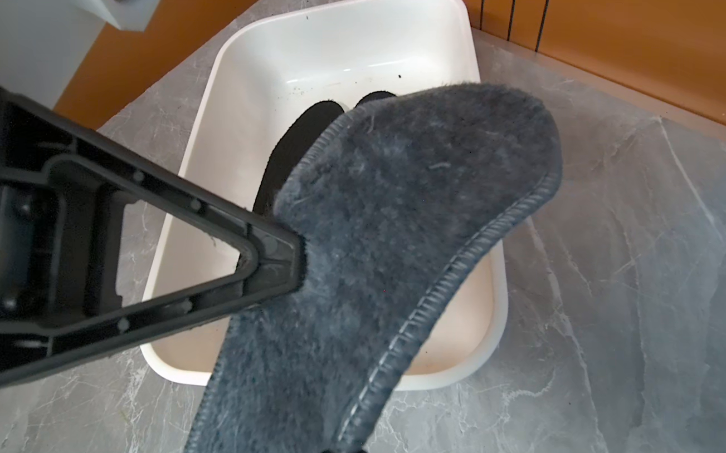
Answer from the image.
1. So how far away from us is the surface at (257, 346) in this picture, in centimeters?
11.4 cm
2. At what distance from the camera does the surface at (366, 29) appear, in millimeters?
411 mm
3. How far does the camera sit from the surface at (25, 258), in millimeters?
90 mm
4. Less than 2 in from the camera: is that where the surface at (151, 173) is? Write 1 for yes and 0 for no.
0
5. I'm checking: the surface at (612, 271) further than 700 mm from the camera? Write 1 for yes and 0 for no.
0
